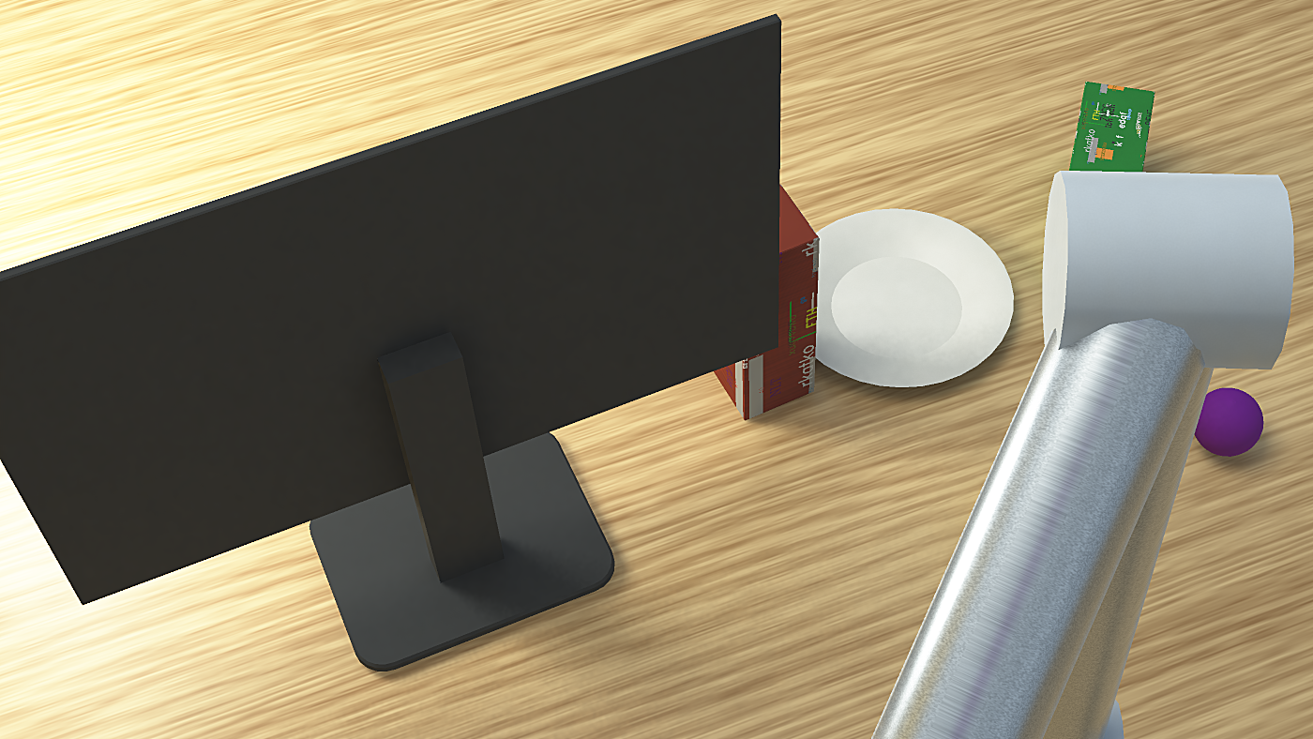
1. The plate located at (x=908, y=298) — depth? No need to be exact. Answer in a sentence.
It's roughly 1.7 metres from the lens.
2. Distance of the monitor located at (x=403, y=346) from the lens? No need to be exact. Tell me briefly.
Approximately 1.4 metres.
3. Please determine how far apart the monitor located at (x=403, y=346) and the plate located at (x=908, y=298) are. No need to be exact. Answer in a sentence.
That's roughly 0.5 metres.
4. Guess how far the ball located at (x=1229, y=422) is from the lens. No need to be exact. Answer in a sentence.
That's 1.6 metres.
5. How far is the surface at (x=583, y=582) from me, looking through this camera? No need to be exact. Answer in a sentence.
It's roughly 1.5 metres from the lens.
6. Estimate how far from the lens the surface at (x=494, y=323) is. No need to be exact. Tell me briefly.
1.4 metres from the camera.
